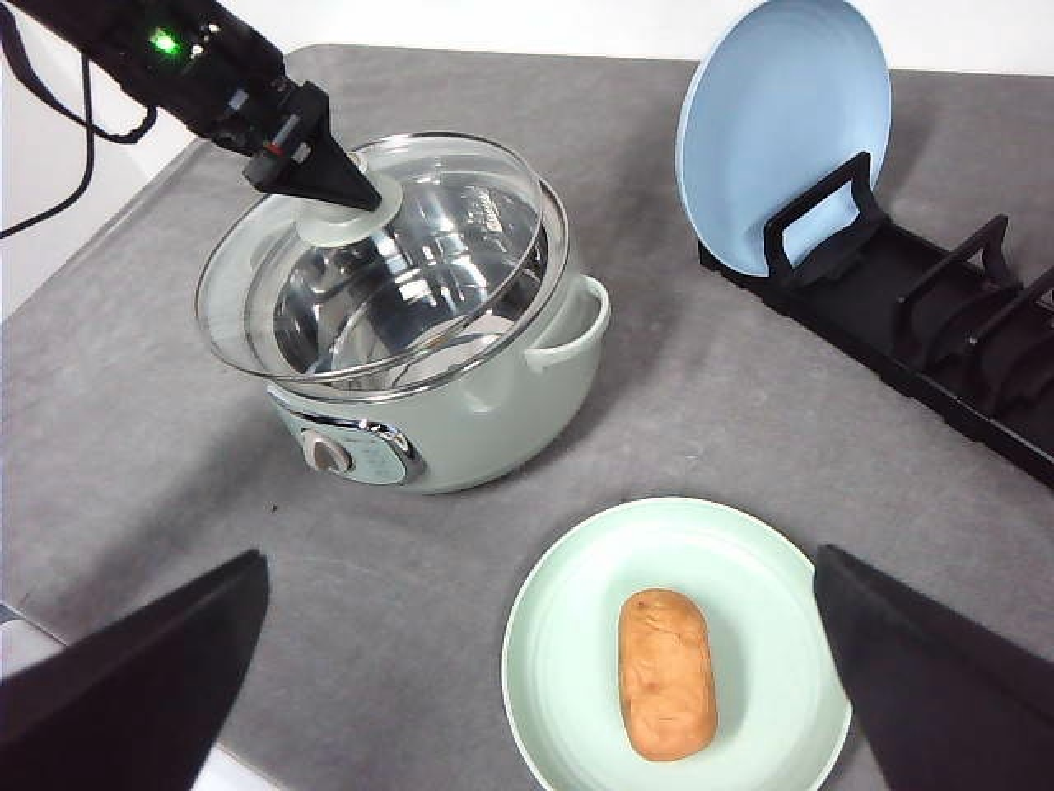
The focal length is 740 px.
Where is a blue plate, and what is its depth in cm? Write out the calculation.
Pixel: (781, 122)
Endpoints: (683, 207), (876, 40)
Size in the image = √((876 − 683)² + (207 − 40)²) = 255 px
True size ≈ 19.1 cm
Depth = focal length × true size / size in the image = 740 × 19.1 / 255 = 55.4 cm
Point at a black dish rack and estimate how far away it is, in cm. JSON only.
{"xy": [924, 322], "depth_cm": 53.8}
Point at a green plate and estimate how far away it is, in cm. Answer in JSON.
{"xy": [568, 659], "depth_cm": 46.0}
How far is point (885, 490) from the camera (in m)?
0.49
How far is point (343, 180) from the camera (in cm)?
49.2
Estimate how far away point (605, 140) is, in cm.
77.6
